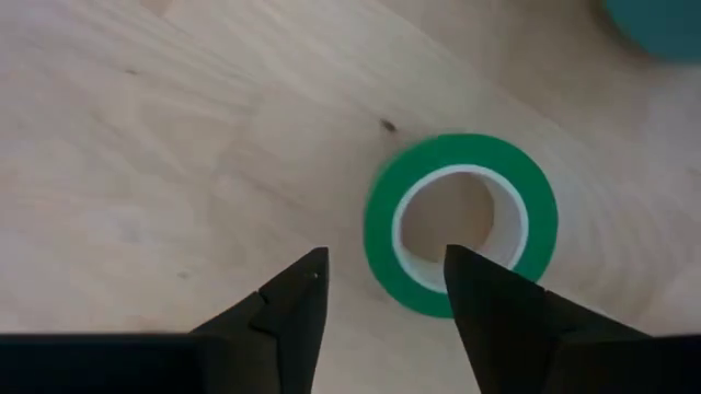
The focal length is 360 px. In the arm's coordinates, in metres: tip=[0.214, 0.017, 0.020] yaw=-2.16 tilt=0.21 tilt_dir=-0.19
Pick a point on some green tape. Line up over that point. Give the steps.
Green tape: at (480, 154)
Where the gripper would land: (385, 254)
Error right in the picture ≈ 0.029 m
Error up in the picture ≈ 0.032 m
Picture right, in the arm's axes = (cos(yaw), sin(yaw)) = (cos(-2.16), sin(-2.16)) = (-0.556, -0.831)
Picture up, in the arm's axes = (-sin(yaw), cos(yaw)) = (0.831, -0.556)
Move = error right · picture right + error up · picture up = 0.029 · (-0.556, -0.831) + 0.032 · (0.831, -0.556) = (0.010, -0.042) m
Goal = tip + move = (0.214, 0.017) + (0.010, -0.042) = (0.224, -0.025) m
Distance to move = √(0.010² + (-0.042)²) = 0.043 m
Lined up already (within 0.02 m)? 0.043 ≥ 0.02, so no
